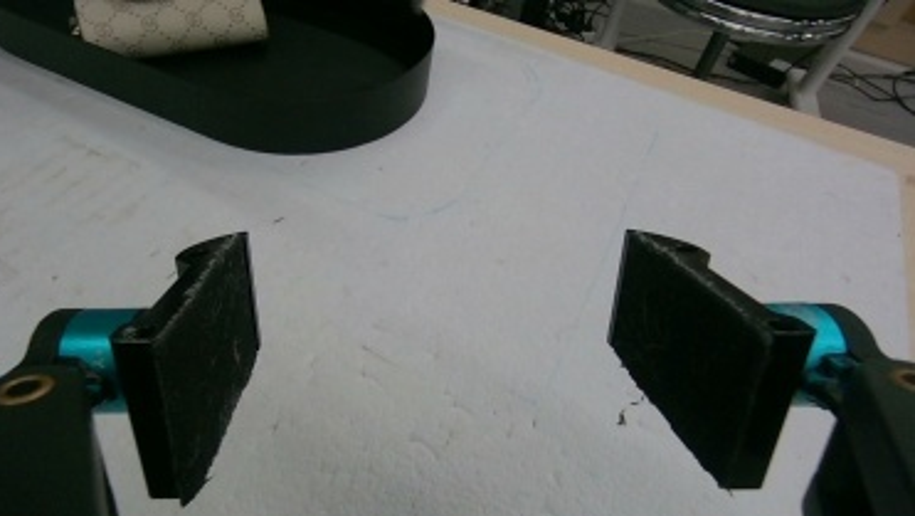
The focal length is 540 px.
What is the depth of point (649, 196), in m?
0.267
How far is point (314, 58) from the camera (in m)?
0.328
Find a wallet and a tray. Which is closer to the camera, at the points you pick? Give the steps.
Wallet: at (171, 25), depth: about 30.2 cm
Tray: at (339, 99), depth: about 25.0 cm
Compare the depths: 25.0 < 30.2
Closer: tray
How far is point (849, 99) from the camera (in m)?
1.639
